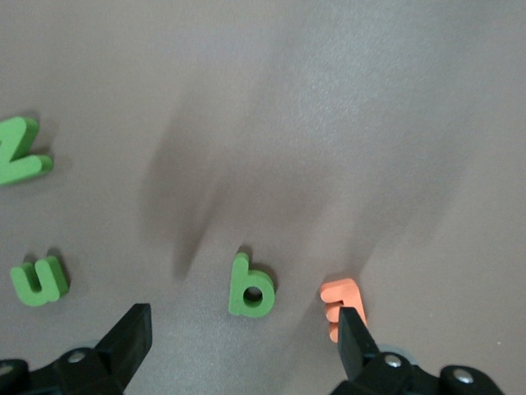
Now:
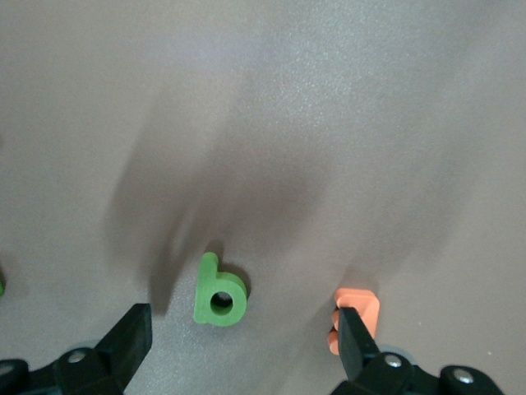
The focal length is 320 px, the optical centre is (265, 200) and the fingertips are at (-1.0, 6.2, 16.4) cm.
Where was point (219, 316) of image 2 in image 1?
[250, 308]
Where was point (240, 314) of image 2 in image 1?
[269, 307]
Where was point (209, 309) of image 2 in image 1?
[242, 302]
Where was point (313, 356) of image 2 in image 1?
[318, 346]
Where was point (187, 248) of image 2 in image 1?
[217, 242]
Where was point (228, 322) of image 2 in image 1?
[258, 314]
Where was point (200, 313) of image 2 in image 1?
[234, 306]
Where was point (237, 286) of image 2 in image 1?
[266, 282]
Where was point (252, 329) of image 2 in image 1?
[279, 321]
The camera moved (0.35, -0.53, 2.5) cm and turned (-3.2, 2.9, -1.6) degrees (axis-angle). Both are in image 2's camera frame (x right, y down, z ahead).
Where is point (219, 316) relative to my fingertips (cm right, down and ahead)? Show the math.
Same point in image 1: (250, 308)
Lens distortion: small
Corrected for the turn = (250, 308) rotated by (3.2, -2.9, 1.6) degrees = (231, 288)
Shift in y = 288 - 316 = -28 px
Pixels from centre = 288 - 200 = 88 px
Depth = (focal length × move down - pixels from centre × move ahead) / shift = (320 × (-0.53) - 88 × 2.5) / (-28) = (-169.6 - 220) / (-28) = -389.6 / (-28) = 13.9 cm
Right of the camera = (x - centre x) × depth / focal length = (219 - 265) × 13.9 / 320 = -2.0 cm
Down from the camera = (y - centre y) × depth / focal length = (316 - 200) × 13.9 / 320 = 5.0 cm
From the fingertips = (right, down, depth) - fingertips = (-2.0, 5.0, 13.9) - (-1.0, 6.2, 16.4) = (-1.0, -1.2, -2.5) cm
Would closing now pinch that exact spot? maybe
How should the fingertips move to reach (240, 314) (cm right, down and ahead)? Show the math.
Same point in image 1: (269, 307)
Lens distortion: small
Corrected for the turn = (269, 307) rotated by (3.2, -2.9, 1.6) degrees = (250, 287)
Shift in y = 287 - 314 = -27 px
Pixels from centre = 287 - 200 = 87 px
Depth = (focal length × move down - pixels from centre × move ahead) / shift = (320 × (-0.53) - 87 × 2.5) / (-27) = (-169.6 - 217.5) / (-27) = -387.1 / (-27) = 14.3 cm
Right of the camera = (x - centre x) × depth / focal length = (240 - 265) × 14.3 / 320 = -1.1 cm
Down from the camera = (y - centre y) × depth / focal length = (314 - 200) × 14.3 / 320 = 5.1 cm
From the fingertips = (right, down, depth) - fingertips = (-1.1, 5.1, 14.3) - (-1.0, 6.2, 16.4) = (-0.1, -1.1, -2.1) cm
Would closing now pinch that exact spot? maybe
